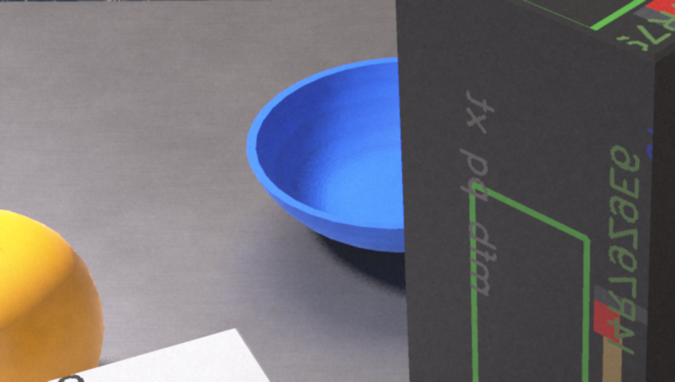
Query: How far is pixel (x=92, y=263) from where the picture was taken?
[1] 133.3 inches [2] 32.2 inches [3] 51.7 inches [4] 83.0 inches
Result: 2
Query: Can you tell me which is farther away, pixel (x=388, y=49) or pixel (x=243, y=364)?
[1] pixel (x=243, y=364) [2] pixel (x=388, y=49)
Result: 2
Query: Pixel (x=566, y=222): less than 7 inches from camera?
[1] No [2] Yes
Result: 1
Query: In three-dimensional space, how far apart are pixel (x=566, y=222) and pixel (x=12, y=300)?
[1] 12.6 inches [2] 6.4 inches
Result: 1
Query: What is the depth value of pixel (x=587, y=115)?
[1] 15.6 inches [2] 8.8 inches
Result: 1
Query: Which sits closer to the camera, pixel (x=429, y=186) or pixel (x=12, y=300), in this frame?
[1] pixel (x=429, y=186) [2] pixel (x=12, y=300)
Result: 1
